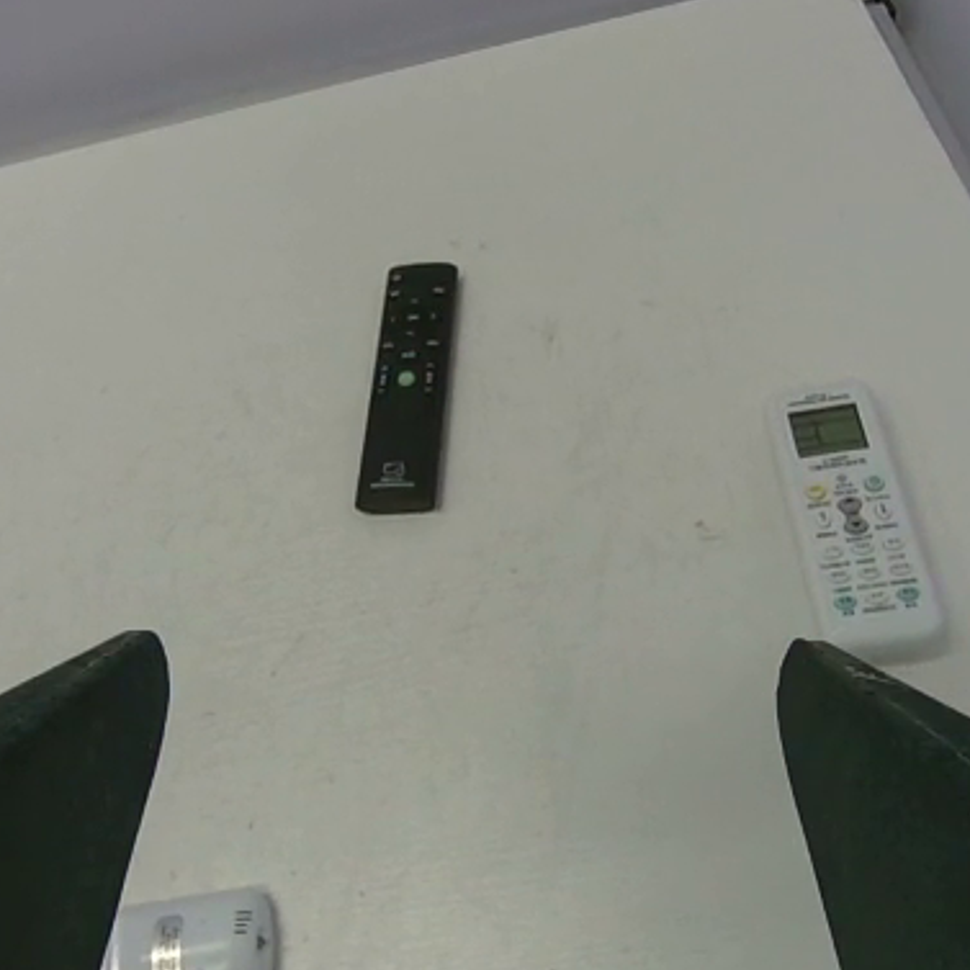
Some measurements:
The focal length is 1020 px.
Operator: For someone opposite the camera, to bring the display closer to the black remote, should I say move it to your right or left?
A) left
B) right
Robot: B)
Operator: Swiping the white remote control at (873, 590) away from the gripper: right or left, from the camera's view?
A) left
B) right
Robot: B)
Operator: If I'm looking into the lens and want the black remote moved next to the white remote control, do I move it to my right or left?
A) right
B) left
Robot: B)
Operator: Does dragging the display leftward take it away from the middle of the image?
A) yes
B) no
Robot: B)
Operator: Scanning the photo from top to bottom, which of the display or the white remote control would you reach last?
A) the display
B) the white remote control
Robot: B)
